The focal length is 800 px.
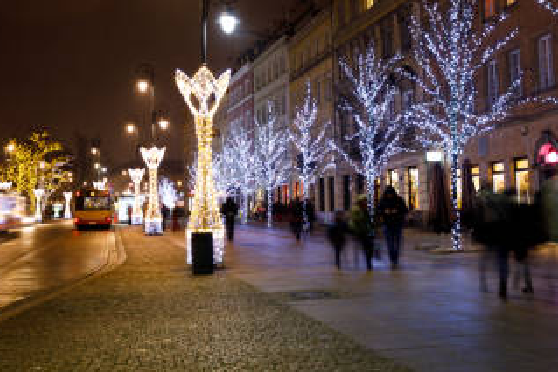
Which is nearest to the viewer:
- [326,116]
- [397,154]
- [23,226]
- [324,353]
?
[324,353]

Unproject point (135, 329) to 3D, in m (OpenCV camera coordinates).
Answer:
(-1.87, 1.87, 10.58)

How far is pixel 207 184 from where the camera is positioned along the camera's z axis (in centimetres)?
2032

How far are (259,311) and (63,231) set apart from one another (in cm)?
4760

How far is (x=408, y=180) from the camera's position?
138 ft

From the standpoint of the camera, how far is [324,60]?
56.1 meters

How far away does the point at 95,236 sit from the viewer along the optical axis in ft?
148

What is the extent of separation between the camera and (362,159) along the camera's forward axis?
4406cm

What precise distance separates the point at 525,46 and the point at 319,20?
1167 inches

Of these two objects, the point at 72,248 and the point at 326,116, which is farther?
the point at 326,116

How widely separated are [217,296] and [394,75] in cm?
3068

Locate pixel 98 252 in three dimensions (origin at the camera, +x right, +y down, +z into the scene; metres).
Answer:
(-6.50, 2.39, 29.10)

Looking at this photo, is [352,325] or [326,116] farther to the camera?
[326,116]

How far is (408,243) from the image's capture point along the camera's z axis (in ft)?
93.2

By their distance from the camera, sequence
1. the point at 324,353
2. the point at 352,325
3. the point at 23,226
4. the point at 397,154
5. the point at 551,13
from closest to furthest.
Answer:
the point at 324,353 → the point at 352,325 → the point at 551,13 → the point at 397,154 → the point at 23,226

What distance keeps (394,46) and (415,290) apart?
3049cm

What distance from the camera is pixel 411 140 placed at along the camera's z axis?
40722 millimetres

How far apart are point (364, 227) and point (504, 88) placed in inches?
602

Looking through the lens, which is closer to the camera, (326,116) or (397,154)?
(397,154)

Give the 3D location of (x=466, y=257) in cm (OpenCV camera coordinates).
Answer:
(502, 191, 2172)

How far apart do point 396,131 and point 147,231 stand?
15235mm

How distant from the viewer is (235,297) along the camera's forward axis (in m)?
13.9

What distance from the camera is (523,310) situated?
454 inches
